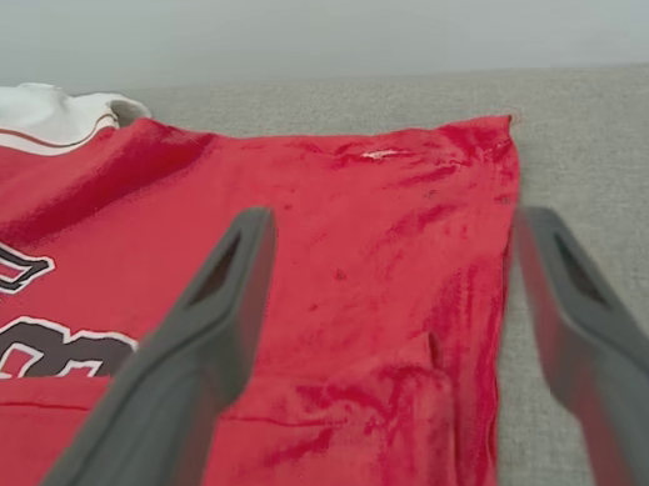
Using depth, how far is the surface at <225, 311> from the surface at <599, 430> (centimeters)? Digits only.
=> 5.0
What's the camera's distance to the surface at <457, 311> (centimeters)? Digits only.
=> 23.7
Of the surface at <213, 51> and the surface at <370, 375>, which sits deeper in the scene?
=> surface at <213, 51>
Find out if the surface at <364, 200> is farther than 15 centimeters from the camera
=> Yes
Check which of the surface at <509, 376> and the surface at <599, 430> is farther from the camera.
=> surface at <509, 376>
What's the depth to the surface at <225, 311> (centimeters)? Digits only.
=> 8.5
